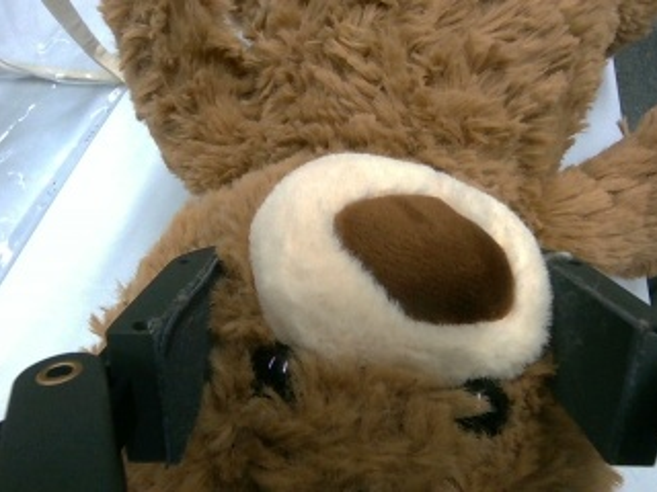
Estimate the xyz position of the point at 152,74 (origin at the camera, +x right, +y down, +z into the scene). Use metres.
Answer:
(-0.056, -0.054, 0.141)

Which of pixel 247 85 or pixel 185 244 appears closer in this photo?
pixel 185 244

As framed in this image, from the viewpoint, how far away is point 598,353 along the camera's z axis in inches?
2.92

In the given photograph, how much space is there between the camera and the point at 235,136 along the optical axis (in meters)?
0.142

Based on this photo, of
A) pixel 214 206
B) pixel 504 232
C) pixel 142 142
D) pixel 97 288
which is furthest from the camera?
pixel 142 142

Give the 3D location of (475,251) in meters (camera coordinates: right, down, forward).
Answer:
(0.028, 0.001, 0.084)

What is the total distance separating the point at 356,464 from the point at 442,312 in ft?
0.107

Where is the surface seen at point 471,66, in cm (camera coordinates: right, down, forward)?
(3.8, -4.8, 11.9)

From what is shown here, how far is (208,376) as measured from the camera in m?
0.088

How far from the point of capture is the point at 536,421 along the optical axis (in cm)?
8.6

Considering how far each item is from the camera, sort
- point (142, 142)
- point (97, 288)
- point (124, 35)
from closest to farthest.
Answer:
point (124, 35) → point (97, 288) → point (142, 142)

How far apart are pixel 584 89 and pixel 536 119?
0.072 feet

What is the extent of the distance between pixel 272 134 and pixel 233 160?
0.016 m

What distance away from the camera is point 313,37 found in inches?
5.14

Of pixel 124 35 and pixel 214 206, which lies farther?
pixel 124 35

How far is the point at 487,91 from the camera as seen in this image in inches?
4.68

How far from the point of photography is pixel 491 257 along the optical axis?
0.084 metres

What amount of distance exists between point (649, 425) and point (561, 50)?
94mm

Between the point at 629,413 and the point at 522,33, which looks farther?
the point at 522,33

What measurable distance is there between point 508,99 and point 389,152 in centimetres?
3.4

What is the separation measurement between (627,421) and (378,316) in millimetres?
42

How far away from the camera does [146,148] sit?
262mm

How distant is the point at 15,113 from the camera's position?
29.0cm
